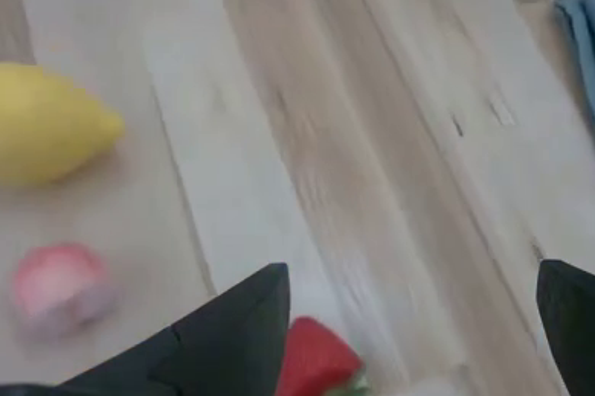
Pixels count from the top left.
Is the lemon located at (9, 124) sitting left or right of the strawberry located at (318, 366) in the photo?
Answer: Left.
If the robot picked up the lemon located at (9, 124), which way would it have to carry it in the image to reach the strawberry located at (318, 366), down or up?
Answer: Down.
